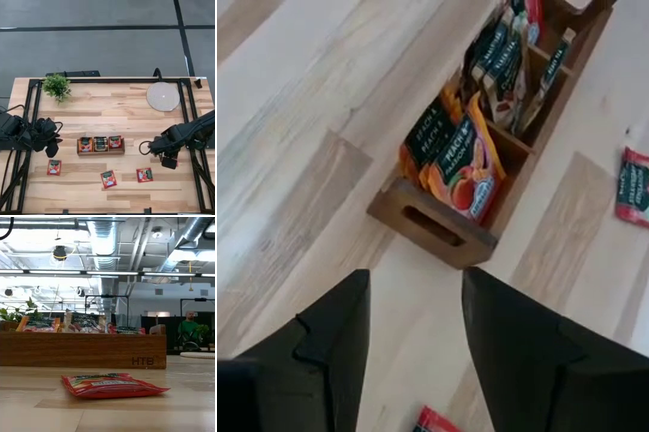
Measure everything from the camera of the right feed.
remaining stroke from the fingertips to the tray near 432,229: 13.0 cm
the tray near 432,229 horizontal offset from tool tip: Right 2.0 cm
